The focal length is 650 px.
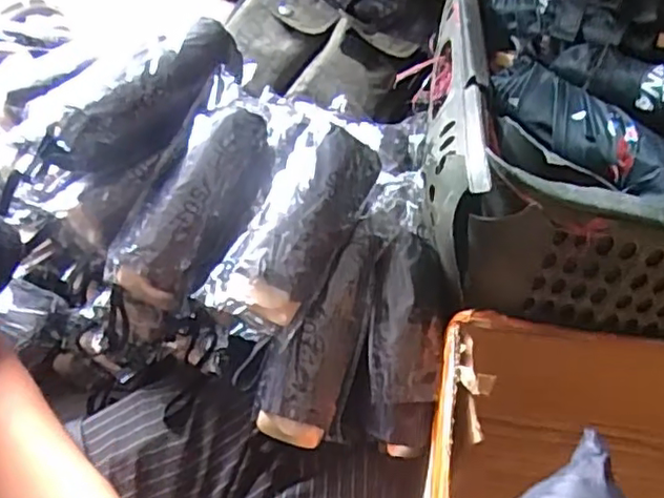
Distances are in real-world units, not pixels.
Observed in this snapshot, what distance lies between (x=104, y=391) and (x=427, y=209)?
0.35 meters

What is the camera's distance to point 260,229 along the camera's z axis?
48.2 centimetres

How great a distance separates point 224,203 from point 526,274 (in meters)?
0.24

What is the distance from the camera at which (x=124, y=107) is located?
1.605ft

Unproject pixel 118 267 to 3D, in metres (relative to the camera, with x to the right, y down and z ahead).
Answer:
(-0.159, 0.014, 0.482)

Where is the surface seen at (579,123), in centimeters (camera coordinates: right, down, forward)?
(17.3, -8.8, 45.2)

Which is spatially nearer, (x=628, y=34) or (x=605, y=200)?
(x=605, y=200)

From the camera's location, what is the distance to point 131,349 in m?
0.57

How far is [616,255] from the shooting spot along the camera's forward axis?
0.47m

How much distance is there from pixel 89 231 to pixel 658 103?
43.1cm

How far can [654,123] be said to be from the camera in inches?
17.85

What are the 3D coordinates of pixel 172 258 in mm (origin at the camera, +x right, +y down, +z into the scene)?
(-120, 8, 490)

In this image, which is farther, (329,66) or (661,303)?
(329,66)

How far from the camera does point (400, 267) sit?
526 mm

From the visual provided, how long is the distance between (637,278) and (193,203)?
0.34m

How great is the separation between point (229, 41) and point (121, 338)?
0.899 ft

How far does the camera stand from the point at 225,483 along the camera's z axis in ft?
1.61

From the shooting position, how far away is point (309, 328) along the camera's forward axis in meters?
0.49

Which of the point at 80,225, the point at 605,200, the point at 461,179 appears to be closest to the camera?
the point at 605,200

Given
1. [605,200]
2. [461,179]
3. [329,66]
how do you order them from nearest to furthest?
[605,200], [461,179], [329,66]

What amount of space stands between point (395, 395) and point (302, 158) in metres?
0.20

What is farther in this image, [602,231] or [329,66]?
[329,66]

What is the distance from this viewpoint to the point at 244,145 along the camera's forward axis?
515 millimetres
